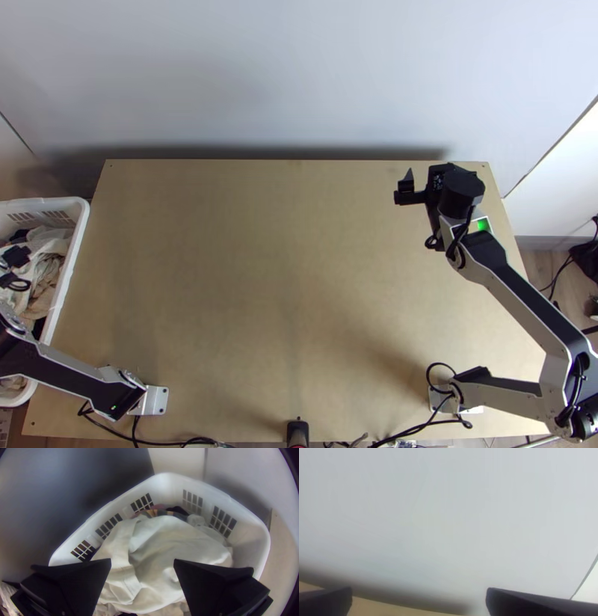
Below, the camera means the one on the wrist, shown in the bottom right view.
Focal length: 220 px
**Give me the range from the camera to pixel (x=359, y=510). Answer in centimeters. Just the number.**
43.1

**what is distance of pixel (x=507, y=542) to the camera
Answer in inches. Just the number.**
20.5

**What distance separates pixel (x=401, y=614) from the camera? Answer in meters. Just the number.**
0.402

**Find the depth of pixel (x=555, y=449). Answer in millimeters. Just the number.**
432

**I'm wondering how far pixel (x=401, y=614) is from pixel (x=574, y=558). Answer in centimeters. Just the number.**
51.7

